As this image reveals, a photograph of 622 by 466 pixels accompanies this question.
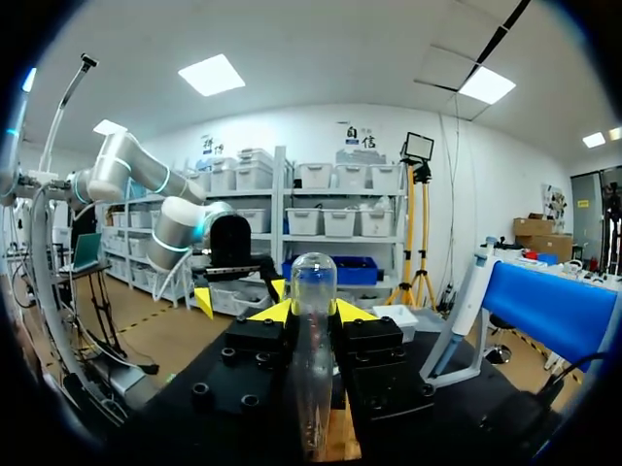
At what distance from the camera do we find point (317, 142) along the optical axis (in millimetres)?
2340

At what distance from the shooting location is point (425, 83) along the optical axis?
1.62 metres

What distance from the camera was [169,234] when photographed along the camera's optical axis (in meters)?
0.35

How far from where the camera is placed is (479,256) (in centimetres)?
21.1

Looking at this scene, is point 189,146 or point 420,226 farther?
point 189,146

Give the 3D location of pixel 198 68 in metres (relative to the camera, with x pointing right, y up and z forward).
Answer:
(-1.181, 1.609, 1.353)

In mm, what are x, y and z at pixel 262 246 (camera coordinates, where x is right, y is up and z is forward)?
(-609, -224, 2338)

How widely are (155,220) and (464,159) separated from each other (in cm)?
413.2

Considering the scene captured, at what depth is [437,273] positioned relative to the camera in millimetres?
2143

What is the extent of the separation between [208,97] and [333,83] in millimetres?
1592

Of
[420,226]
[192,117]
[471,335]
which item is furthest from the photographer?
[192,117]

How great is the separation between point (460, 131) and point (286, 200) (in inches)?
100.45

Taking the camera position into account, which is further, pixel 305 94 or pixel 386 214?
pixel 305 94

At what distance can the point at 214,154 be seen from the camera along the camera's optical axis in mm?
2498

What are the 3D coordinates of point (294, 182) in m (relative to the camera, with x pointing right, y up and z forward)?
(-0.210, 0.467, 2.095)

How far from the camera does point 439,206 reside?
215.8 cm

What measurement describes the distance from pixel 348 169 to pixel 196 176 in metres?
1.62

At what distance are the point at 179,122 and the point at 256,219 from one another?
234.6cm

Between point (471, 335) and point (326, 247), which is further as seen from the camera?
point (326, 247)

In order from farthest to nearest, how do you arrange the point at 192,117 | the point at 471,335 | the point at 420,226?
the point at 192,117 > the point at 420,226 > the point at 471,335

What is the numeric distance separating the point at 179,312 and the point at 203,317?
1.244 feet

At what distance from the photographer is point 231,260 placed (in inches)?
12.13

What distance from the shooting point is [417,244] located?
2.14m
